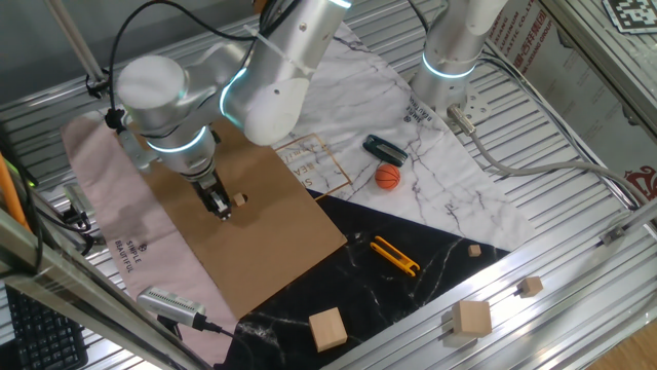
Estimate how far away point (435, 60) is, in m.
1.060
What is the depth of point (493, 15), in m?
0.942
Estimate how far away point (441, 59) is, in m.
1.045
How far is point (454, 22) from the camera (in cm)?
96.0
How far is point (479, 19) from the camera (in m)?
0.921
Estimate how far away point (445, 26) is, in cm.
98.5
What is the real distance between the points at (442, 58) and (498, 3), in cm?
16.5
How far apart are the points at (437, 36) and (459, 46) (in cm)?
5.2
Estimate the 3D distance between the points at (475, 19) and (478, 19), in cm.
0.6
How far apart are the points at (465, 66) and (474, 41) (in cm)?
7.4
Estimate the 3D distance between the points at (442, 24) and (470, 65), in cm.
12.9
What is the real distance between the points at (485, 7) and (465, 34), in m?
0.082
